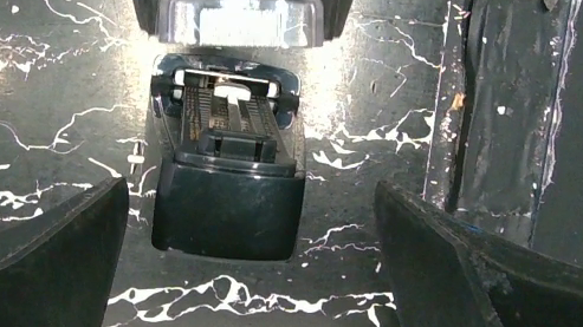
**If this photo were flipped left to right, which half would the metal rail at (524,25) appear in, left or right?**
left

**Which way should the camera pan to push the metal rail at (524,25) further from the centre of the view, left or right?**
left

